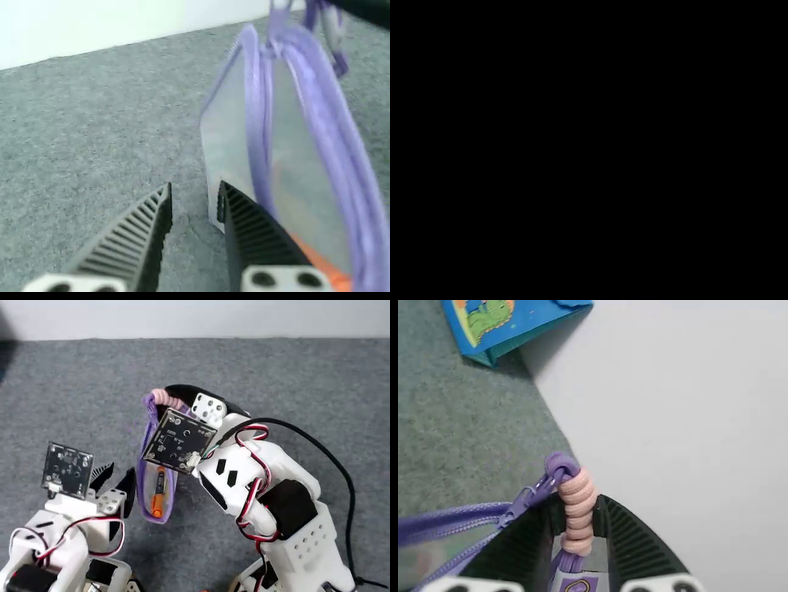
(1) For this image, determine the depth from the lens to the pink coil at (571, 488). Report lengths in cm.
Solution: 12.5
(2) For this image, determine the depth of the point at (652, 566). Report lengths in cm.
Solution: 8.5
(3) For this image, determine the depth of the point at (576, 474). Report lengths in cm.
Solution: 12.8
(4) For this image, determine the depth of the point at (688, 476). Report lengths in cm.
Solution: 43.6
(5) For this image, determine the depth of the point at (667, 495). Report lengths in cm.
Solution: 46.1
